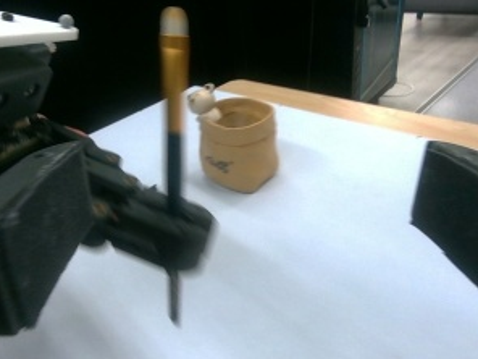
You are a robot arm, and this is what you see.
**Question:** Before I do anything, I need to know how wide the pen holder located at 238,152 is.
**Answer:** 75 mm.

